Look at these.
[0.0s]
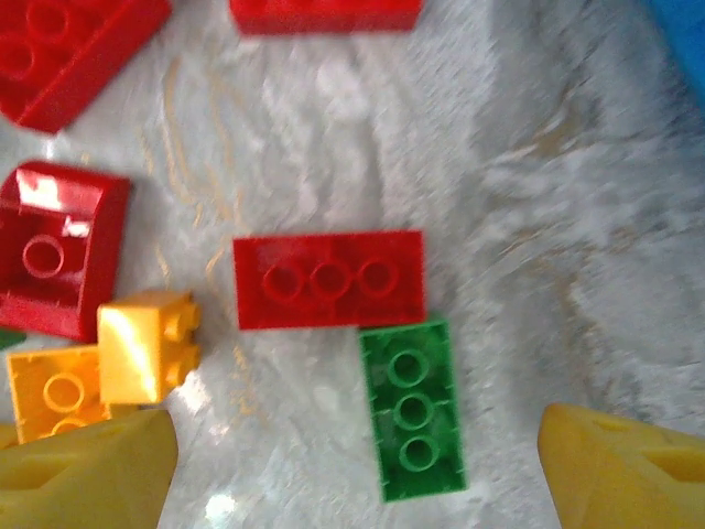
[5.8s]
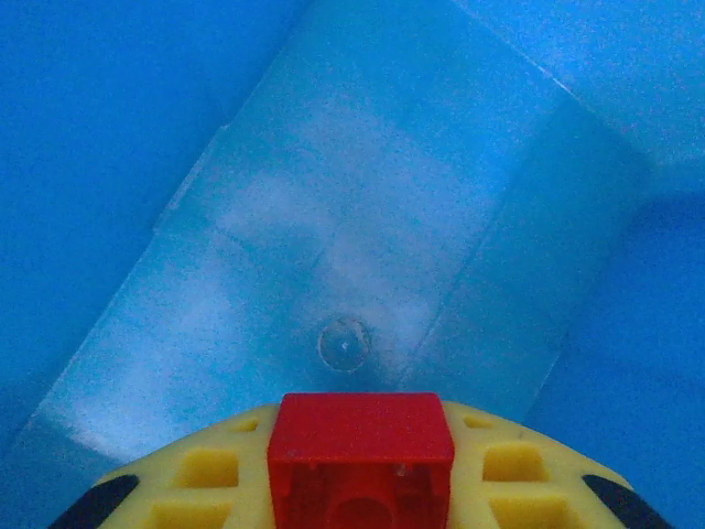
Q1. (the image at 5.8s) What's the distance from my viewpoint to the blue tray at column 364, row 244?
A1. Around 12.9 centimetres

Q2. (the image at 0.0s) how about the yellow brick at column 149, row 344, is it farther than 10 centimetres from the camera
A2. Yep

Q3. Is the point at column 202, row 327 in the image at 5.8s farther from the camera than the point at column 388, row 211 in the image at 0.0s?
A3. Nope

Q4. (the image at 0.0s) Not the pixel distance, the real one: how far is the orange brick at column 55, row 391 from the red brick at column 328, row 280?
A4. Around 10.2 centimetres

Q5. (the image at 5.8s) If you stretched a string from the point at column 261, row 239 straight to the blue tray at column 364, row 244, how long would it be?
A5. Around 3.0 centimetres

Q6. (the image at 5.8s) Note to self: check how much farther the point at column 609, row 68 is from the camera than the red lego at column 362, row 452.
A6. Around 6.2 centimetres

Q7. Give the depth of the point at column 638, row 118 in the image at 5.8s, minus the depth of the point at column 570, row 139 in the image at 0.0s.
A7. -3.2 centimetres

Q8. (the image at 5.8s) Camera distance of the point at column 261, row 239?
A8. Around 12.4 centimetres

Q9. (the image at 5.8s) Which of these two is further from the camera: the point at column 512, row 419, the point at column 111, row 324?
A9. The point at column 512, row 419

